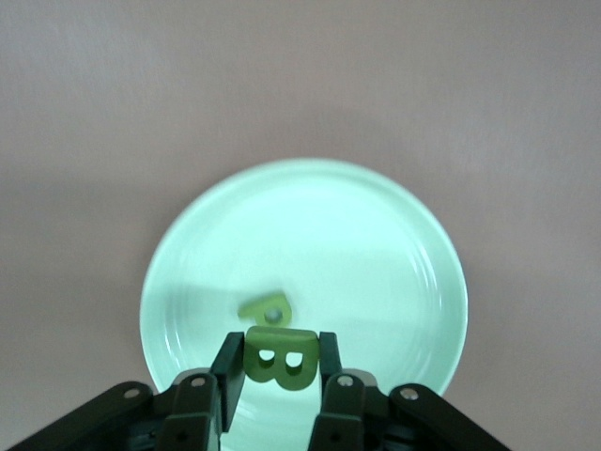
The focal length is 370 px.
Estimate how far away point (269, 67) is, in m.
0.218
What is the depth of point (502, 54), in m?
0.225
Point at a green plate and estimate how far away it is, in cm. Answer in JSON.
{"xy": [326, 232], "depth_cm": 23.2}
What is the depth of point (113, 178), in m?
0.223
